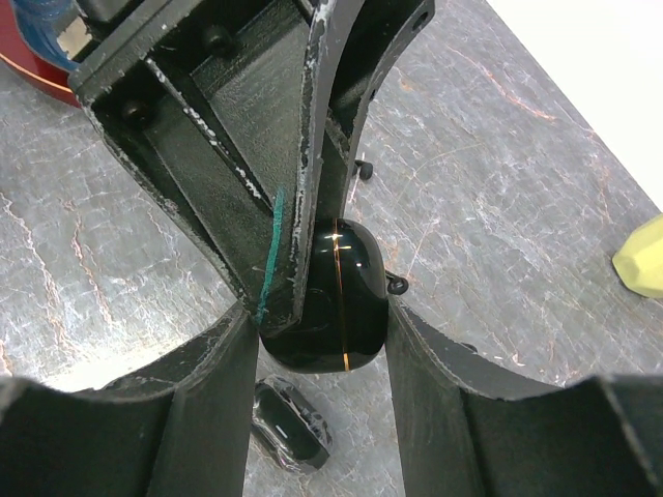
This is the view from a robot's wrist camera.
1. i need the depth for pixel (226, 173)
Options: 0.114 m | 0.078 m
0.114 m
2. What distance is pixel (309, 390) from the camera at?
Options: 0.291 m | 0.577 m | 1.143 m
0.291 m
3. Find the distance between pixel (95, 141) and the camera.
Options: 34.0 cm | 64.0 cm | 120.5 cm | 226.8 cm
34.0 cm
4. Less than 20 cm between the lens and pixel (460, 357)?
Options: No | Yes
Yes
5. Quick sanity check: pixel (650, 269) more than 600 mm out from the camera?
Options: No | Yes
No
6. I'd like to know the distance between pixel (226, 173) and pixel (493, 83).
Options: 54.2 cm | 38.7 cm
54.2 cm
